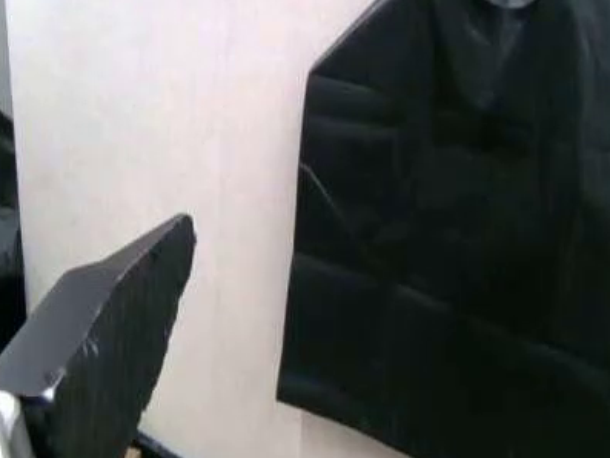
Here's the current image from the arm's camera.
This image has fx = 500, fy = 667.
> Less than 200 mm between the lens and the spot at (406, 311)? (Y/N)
N.
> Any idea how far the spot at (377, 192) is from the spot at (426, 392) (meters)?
0.136
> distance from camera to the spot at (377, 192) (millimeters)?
423
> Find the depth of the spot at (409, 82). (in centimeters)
39.5
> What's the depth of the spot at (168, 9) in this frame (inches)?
20.7
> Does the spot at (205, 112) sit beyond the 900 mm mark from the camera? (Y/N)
N.
